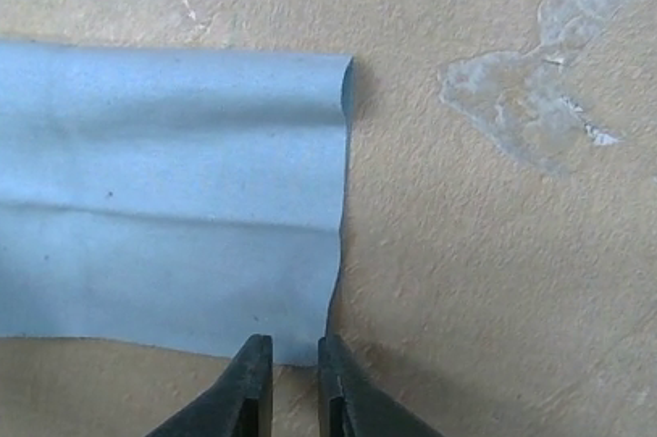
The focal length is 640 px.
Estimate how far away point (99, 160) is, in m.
0.161
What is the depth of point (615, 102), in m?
0.128
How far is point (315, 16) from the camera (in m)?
0.139
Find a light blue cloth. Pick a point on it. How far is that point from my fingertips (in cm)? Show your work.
Where the fingertips would meet: pixel (294, 348), depth ≈ 15.0 cm
Light blue cloth: pixel (39, 191), depth ≈ 16.8 cm
Ahead = object depth − fingertip depth = 16.8 − 15.0 = 1.8 cm
Right of the fingertips ≈ -6.8 cm
Down from the fingertips ≈ -4.0 cm
Total distance = √(ahead² + right² + down²) = √(1.8² + (-6.8)² + (-4.0)²) = 8.1 cm
